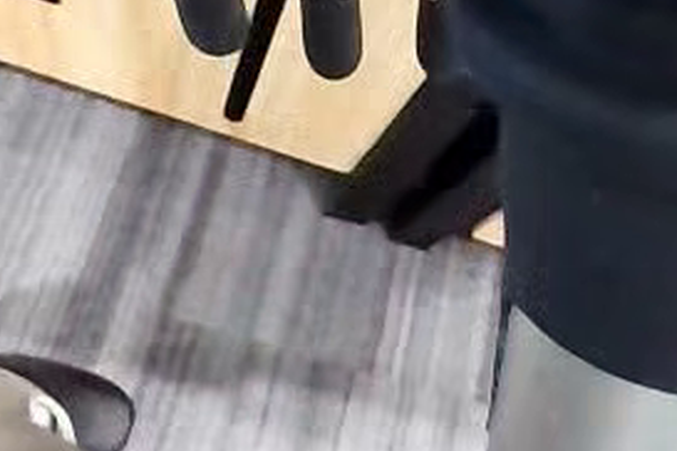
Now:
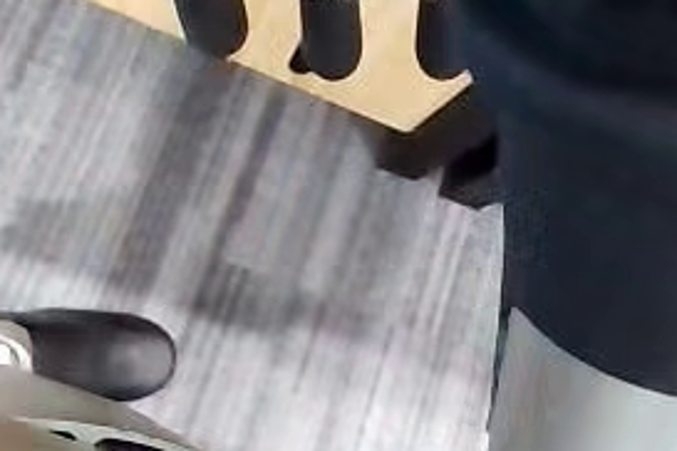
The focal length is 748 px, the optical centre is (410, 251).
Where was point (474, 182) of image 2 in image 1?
[420, 220]
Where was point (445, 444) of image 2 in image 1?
out of view
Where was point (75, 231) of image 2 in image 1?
[17, 299]
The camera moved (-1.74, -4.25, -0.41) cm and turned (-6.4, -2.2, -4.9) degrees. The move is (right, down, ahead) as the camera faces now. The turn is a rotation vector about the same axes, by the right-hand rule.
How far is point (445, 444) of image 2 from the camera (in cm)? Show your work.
Same point in image 1: out of view, so can't triangulate
Depth by eye ≈ 74.1 cm
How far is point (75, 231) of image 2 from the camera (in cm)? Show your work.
Same point in image 1: (17, 299)
Lens distortion: small
With the camera's turn undone = (17, 299) rotated by (6.4, 2.2, 4.9) degrees = (53, 183)
Shift in y = 183 − 231 = -48 px
Pixels from centre = 183 − 251 = -68 px
Depth = (focal length × move down − pixels from centre × move ahead) / shift = (748 × (-4.25) − (-68) × (-0.41)) / (-48) = (-3179 − 27.88) / (-48) = -3206.88 / (-48) = 66.8 cm
